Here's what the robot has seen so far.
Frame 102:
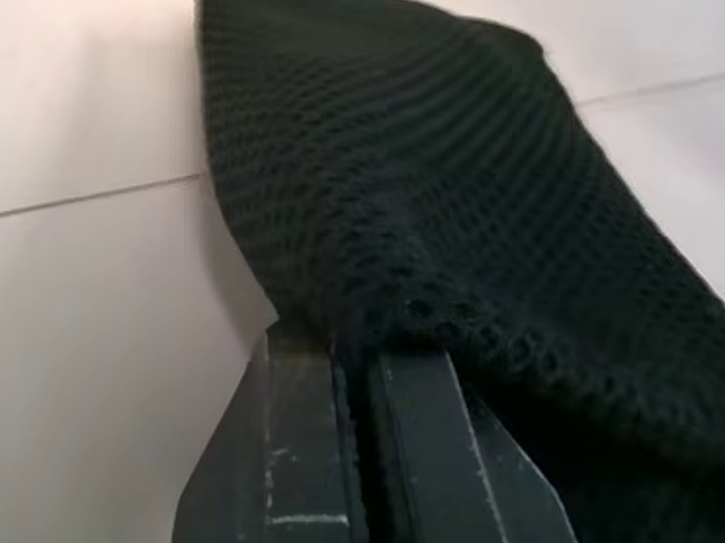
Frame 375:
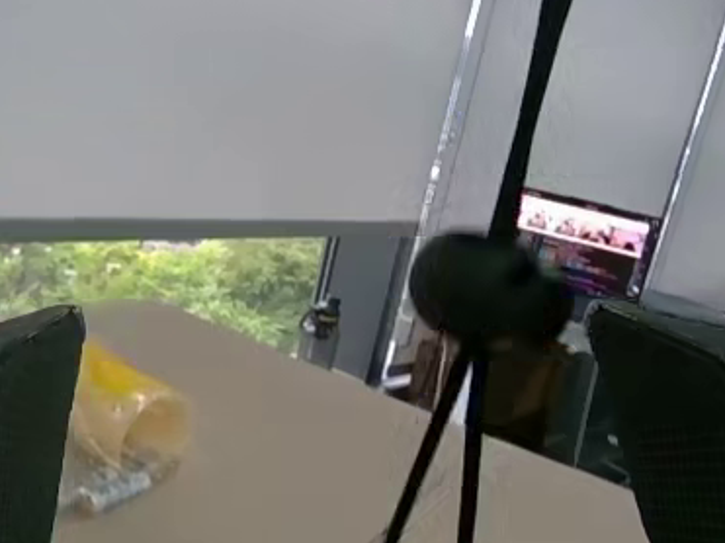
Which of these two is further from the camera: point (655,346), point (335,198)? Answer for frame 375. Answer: Point (335,198)
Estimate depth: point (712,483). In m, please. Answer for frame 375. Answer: Approx. 0.080 m
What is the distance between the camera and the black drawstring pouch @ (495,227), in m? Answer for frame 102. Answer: Approx. 0.133 m
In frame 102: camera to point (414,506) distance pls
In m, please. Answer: Approx. 0.062 m
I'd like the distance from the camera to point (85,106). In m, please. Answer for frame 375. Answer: Approx. 0.695 m
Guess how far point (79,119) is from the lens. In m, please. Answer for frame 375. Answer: Approx. 0.696 m
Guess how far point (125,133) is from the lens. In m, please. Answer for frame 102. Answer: Approx. 0.169 m
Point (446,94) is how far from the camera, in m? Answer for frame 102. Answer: Approx. 0.161 m
